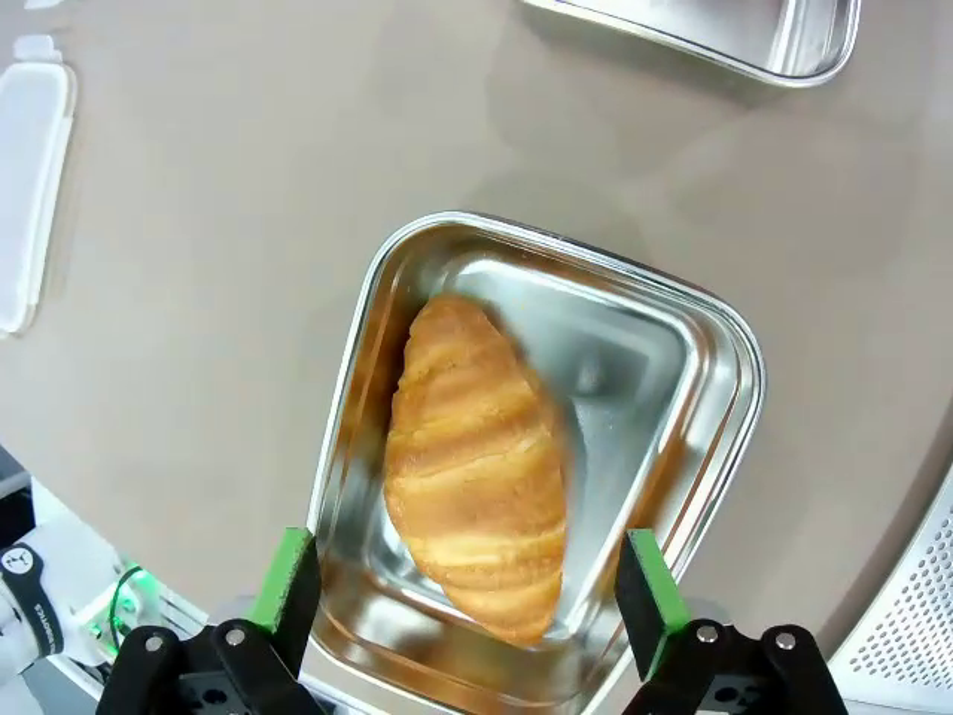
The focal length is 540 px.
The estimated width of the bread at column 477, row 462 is 7cm.
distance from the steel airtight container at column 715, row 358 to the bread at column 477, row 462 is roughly 9cm
